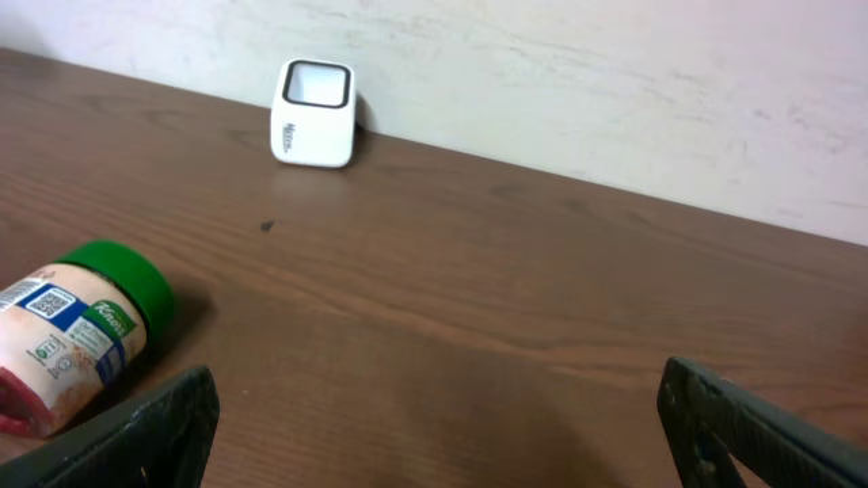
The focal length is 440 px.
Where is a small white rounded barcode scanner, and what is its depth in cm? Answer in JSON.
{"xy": [315, 94], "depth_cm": 49.3}
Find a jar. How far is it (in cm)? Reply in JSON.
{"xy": [86, 311], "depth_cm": 21.0}
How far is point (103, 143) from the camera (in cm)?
46.4
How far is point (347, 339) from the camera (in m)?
0.299
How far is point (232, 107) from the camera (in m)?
0.592
